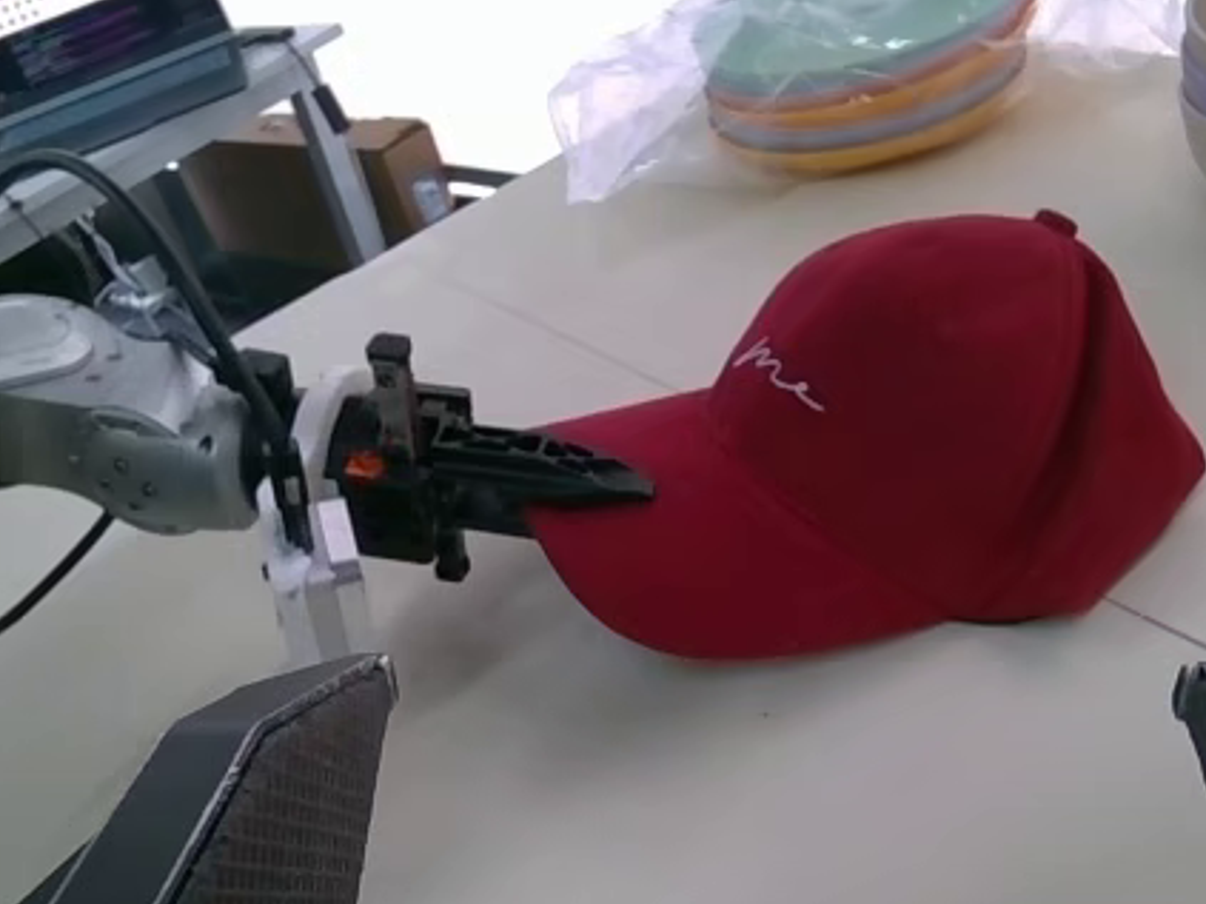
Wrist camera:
When the laptop is moved to the red cap located at column 933, row 437, does it go right or left in the photo?
A. left
B. right
B.
in terms of distance from the camera, is the laptop farther or closer than the red cap located at column 933, row 437?
A. closer
B. farther
B.
Considering only the image's vertical axis, to reach the red cap located at column 933, row 437, which way does the laptop need to move?
A. down
B. up
A.
